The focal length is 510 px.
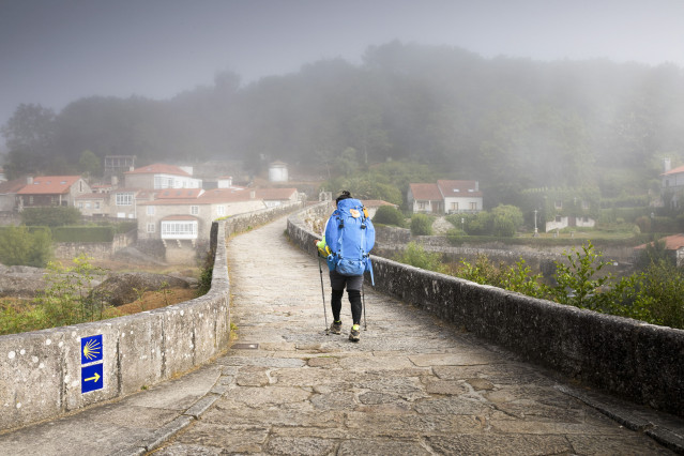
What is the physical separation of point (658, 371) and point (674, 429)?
428mm

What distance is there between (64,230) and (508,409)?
7294 centimetres

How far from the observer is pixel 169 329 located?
431cm

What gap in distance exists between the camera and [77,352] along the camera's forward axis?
3.42m

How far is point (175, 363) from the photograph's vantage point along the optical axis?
4348mm

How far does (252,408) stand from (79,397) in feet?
3.81

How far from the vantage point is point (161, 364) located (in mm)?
4168

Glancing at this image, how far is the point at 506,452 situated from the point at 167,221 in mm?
62290

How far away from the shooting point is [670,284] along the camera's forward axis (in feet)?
24.0

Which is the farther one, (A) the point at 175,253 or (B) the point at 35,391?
(A) the point at 175,253

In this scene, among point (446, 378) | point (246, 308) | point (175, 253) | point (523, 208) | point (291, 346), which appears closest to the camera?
point (446, 378)

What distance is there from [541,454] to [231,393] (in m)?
2.27

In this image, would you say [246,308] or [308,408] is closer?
[308,408]

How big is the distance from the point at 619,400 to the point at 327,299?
5.69 m

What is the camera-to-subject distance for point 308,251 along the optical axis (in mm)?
16000

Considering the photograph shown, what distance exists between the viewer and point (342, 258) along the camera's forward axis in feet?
18.9

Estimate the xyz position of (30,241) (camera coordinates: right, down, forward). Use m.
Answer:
(-32.28, 1.39, 52.59)

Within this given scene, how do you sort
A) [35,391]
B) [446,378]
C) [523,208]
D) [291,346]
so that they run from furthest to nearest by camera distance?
[523,208]
[291,346]
[446,378]
[35,391]

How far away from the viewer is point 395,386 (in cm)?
409

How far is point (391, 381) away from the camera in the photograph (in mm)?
4234

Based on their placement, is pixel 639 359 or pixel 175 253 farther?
pixel 175 253

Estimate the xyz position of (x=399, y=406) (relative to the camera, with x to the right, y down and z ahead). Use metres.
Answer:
(0.41, 1.27, 3.63)

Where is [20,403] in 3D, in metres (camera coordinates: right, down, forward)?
(-1.95, 1.06, 3.09)
